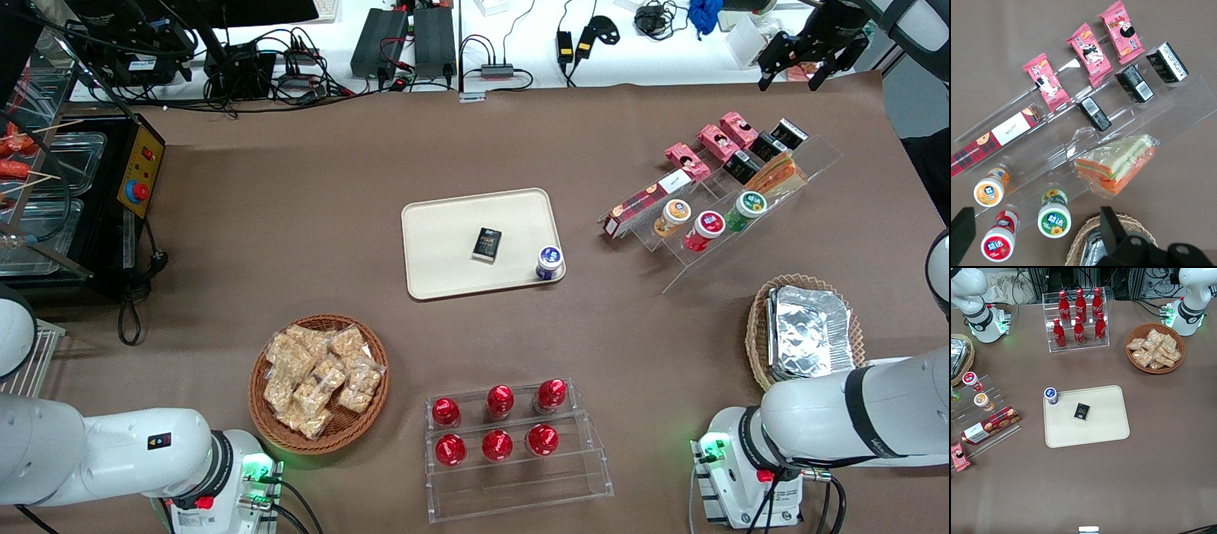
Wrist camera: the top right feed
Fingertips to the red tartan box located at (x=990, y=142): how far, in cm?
32.4
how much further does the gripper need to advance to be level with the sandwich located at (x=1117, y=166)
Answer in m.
0.160
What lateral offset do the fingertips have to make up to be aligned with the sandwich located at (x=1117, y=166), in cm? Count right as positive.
+10.2
